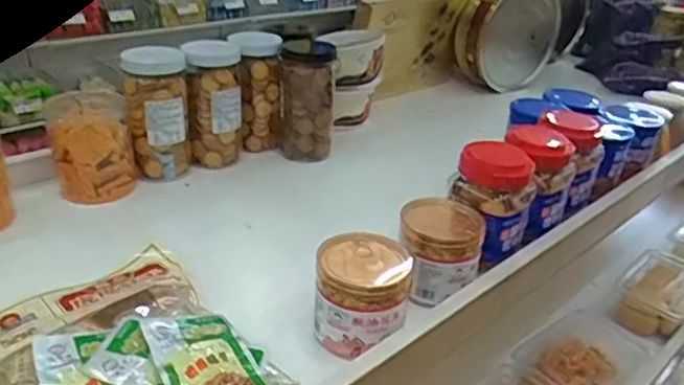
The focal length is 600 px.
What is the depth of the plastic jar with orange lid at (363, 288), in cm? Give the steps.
Edge pixels: (351, 232), (351, 360)
Real size ≈ 13.6 cm
Size in the image = 360 − 232 = 128 px
Distance from the camera = focal length × real size ÷ size in the image = 600 × 13.6 ÷ 128 = 63.8 cm
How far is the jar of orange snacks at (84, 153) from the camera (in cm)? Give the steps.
Edge pixels: (81, 90), (99, 204)
Real size ≈ 17.3 cm
Size in the image = √((99 − 81)² + (204 − 90)²) = 115 px
Distance from the camera = focal length × real size ÷ size in the image = 600 × 17.3 ÷ 115 = 90.3 cm
